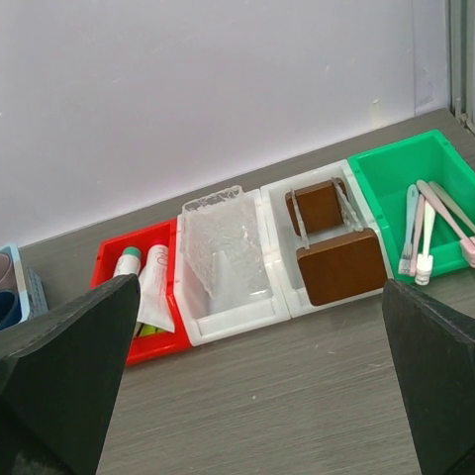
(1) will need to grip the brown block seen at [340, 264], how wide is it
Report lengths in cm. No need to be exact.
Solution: around 8 centimetres
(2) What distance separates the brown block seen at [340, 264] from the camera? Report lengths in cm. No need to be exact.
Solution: around 40 centimetres
